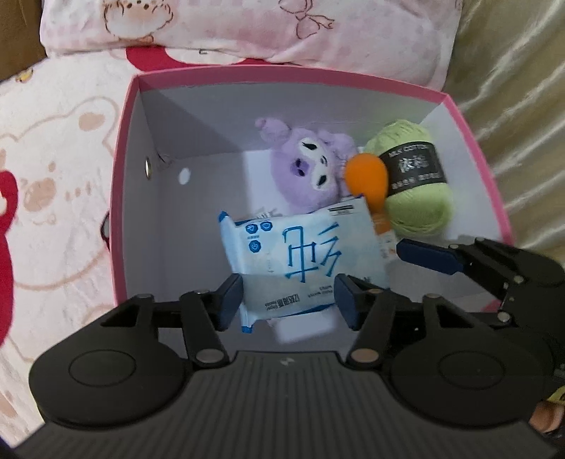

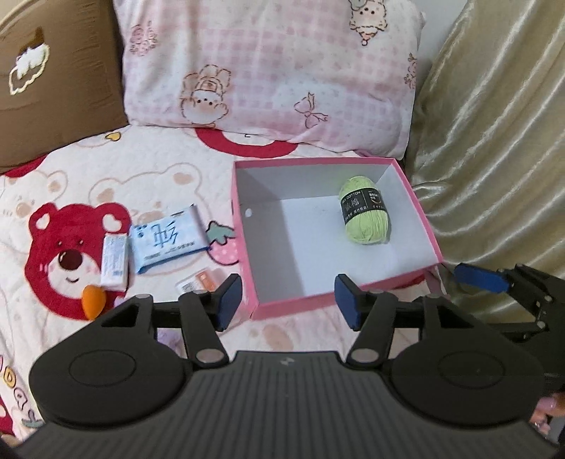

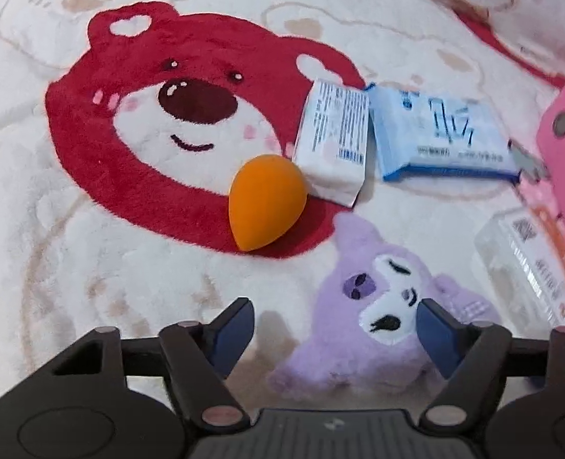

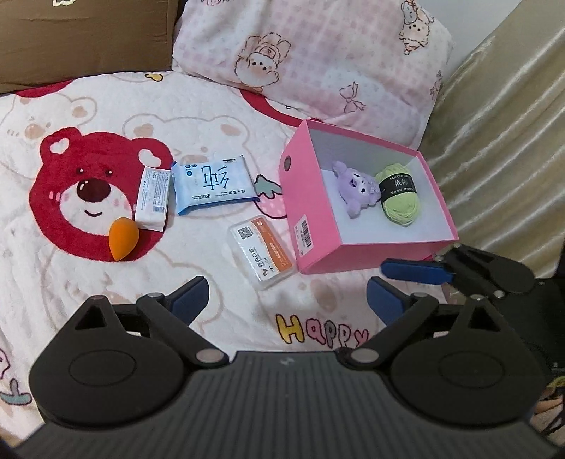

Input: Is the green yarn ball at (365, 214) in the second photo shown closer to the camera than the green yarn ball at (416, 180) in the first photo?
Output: No.
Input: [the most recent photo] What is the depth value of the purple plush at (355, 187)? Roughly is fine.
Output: 0.46 m.
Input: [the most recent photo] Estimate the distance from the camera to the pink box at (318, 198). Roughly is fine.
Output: 0.32 m.
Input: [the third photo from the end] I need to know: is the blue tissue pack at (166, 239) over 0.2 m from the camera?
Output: Yes.
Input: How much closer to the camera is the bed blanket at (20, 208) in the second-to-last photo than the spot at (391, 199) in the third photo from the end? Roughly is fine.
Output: 0.28 m.
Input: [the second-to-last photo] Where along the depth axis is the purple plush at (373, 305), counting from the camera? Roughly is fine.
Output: 0.16 m.
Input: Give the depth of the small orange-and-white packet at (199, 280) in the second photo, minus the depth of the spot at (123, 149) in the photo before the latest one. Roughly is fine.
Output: 0.14 m.
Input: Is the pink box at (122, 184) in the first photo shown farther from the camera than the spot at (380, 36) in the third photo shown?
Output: No.
